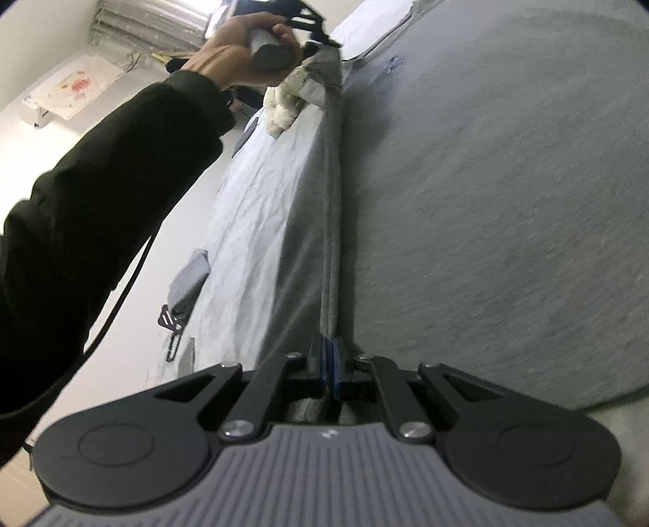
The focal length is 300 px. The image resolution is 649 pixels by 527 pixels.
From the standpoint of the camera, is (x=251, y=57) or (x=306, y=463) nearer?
(x=306, y=463)

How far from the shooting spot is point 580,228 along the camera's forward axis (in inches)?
3.39

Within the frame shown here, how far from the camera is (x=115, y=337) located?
4.208ft

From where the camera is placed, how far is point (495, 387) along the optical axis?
70 mm

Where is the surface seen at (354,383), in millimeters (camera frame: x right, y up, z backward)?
(9, -37, -94)

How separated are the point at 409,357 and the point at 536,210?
0.09 meters

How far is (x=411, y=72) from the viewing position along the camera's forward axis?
0.26 m

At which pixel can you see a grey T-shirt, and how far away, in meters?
(487, 194), 0.134 meters

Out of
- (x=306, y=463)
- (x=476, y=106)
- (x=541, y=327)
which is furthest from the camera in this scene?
(x=476, y=106)

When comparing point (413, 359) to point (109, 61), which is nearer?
point (413, 359)

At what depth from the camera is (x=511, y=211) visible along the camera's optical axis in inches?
4.65

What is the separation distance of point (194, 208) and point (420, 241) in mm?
1953

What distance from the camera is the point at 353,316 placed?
17.7 centimetres

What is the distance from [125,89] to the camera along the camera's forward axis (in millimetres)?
1712

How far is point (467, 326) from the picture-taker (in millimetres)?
117

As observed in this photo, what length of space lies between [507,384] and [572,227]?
0.07m

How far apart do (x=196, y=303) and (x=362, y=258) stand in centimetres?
52.6

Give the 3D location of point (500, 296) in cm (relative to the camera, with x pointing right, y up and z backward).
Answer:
(7.1, -1.1, -10.9)
